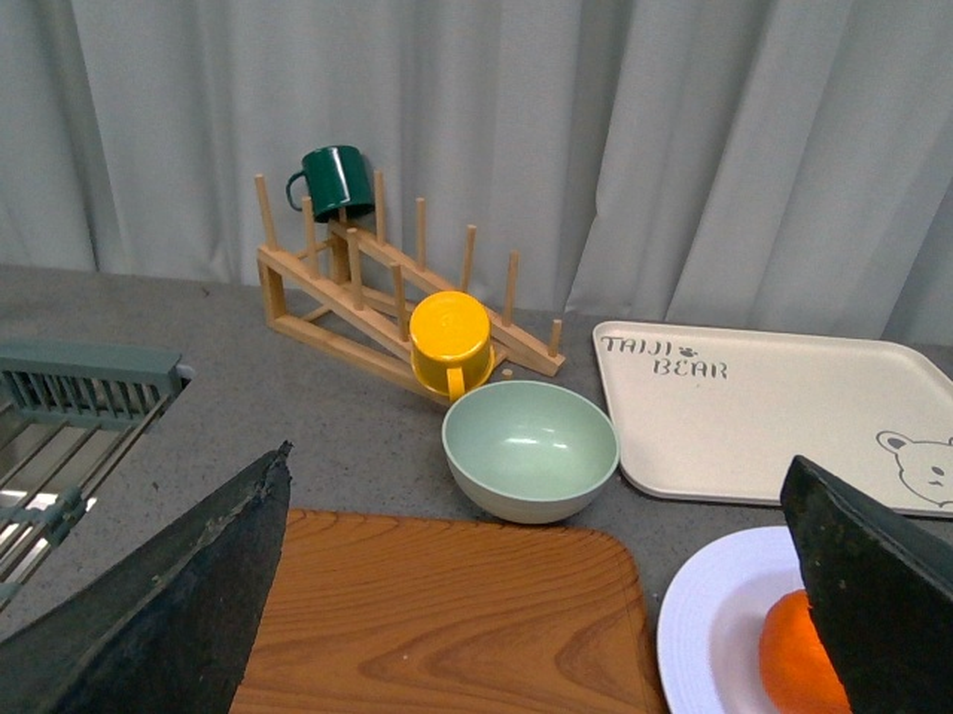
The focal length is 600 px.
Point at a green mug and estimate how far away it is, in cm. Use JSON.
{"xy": [335, 179], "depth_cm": 65.5}
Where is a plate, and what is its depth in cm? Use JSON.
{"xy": [715, 625], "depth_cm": 37.3}
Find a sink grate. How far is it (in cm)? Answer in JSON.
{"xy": [75, 402], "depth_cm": 63.9}
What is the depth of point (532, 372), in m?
0.639
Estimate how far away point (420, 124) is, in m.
0.653
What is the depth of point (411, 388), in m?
0.599
